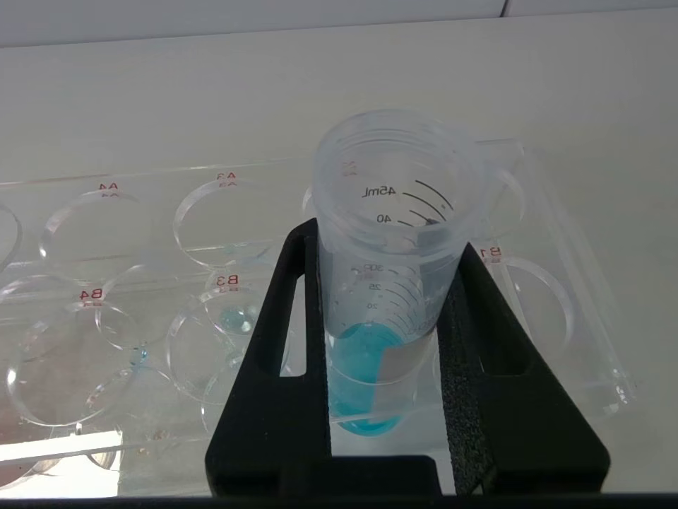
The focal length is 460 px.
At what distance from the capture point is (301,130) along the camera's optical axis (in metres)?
0.26

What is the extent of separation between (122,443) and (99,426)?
11mm

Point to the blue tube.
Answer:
(386, 232)

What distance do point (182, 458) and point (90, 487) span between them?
1.31 inches

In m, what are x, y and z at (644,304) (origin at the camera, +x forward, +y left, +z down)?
(0.210, -0.142, 0.023)

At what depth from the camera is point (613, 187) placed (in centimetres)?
24.3

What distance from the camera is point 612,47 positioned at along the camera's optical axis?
30.1 centimetres

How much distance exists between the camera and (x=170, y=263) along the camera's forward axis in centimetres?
20.9

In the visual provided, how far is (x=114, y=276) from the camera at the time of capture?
205mm

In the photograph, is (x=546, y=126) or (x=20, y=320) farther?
(x=546, y=126)

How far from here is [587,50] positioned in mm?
299

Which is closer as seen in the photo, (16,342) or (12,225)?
(16,342)

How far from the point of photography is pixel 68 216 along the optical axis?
0.732ft

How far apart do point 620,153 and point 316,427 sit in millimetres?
260

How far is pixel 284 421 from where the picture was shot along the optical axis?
71 millimetres

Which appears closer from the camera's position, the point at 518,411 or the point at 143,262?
the point at 518,411

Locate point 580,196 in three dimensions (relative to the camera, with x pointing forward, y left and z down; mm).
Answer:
(239, -127, -31)

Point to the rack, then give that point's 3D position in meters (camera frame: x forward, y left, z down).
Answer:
(549, 232), at (0.227, -0.105, -0.011)
